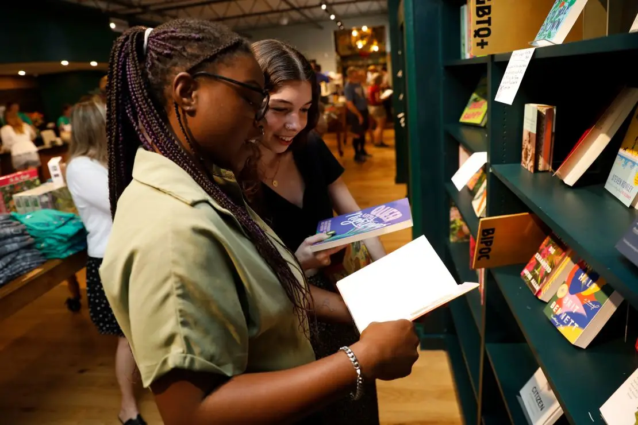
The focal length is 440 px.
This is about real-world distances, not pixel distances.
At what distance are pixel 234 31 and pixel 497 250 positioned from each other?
0.98m

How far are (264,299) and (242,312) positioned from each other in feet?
0.21

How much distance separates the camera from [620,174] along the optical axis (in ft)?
3.32

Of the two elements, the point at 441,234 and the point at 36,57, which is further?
the point at 36,57

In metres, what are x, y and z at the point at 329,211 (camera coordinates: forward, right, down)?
(1.70, 0.04, 0.00)

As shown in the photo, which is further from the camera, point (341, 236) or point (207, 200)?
point (341, 236)

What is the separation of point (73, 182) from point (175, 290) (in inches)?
84.4

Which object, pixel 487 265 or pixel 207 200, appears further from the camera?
pixel 487 265

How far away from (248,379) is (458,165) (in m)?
1.95

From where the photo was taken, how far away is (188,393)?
69cm

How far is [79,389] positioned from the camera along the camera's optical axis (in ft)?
8.98

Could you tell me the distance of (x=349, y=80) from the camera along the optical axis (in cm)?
902

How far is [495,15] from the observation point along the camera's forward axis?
1438 mm

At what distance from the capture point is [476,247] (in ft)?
4.29

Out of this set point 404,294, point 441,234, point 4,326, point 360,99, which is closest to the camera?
point 404,294

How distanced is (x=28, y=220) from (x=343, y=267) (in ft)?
6.26

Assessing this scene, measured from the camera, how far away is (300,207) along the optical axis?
159cm

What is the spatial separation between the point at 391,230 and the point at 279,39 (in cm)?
77

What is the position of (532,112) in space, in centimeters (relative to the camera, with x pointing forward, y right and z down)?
(125, 61, -29)

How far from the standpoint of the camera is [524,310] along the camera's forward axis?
1225 millimetres

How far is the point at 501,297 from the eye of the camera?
5.30 ft

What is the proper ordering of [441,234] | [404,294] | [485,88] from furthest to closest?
[441,234], [485,88], [404,294]

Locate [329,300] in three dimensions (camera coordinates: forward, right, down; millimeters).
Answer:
(1350, 33, 271)
